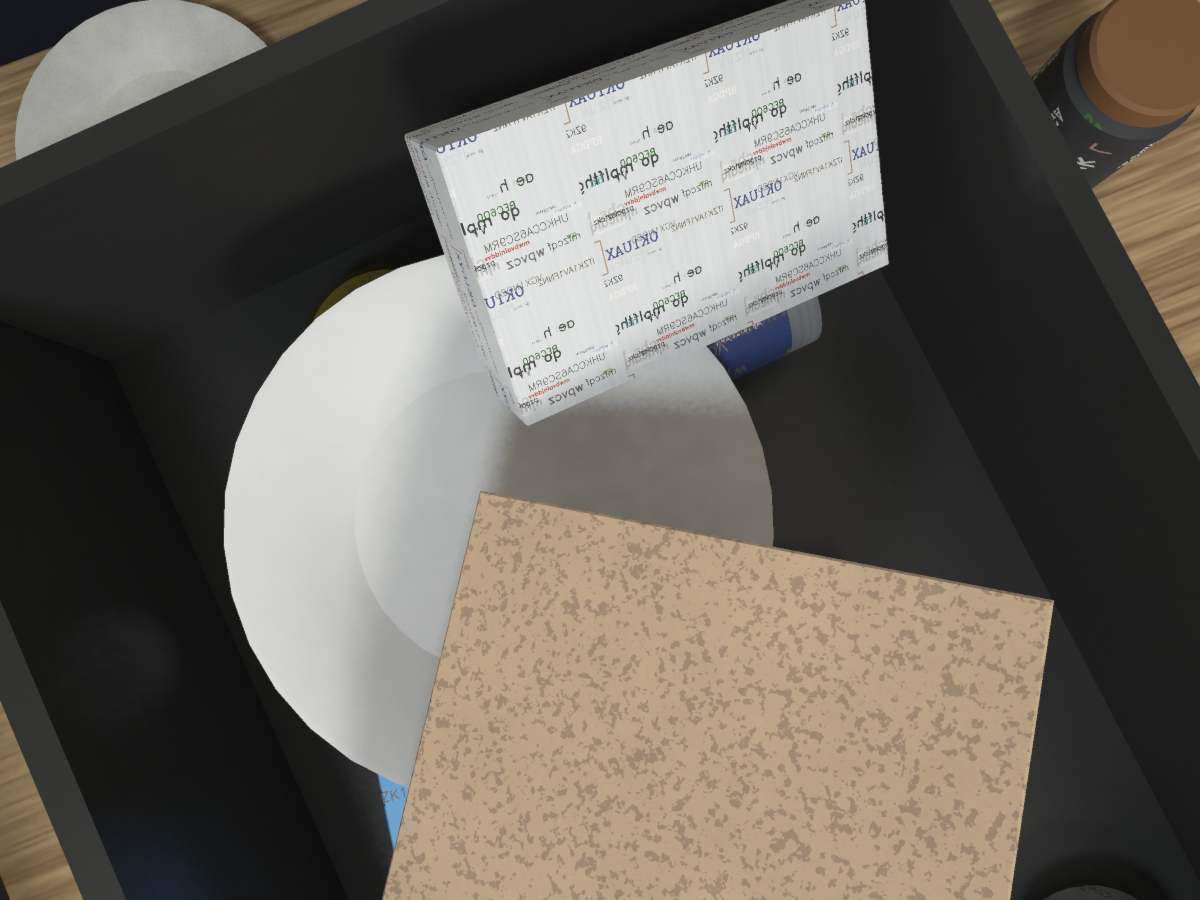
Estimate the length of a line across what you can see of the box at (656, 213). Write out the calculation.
Actual size: about 16.8 cm
Endpoints: (455, 283), (876, 137)
Apparent size = sqrt((876 - 455)^2 + (283 - 137)^2) = 446 px
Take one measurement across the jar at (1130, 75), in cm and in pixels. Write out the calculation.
Actual size: about 6.2 cm
Endpoints: (1089, 17), (1171, 131)
Apparent size = sqrt((1171 - 1089)^2 + (131 - 17)^2) = 140 px
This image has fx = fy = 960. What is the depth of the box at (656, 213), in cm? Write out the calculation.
Depth = focal length * actual size / apparent size = 960 * 16.8 / 446 = 36.2 cm
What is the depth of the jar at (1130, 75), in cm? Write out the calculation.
Depth = focal length * actual size / apparent size = 960 * 6.2 / 140 = 42.5 cm
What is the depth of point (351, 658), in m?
0.364
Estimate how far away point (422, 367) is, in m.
0.388
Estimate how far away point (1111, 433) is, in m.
0.362
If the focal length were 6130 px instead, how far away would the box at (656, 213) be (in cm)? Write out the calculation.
Depth = focal length * actual size / apparent size = 6130 * 16.8 / 446 = 230.9 cm
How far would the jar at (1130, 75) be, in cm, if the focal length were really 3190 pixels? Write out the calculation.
Depth = focal length * actual size / apparent size = 3190 * 6.2 / 140 = 141.3 cm
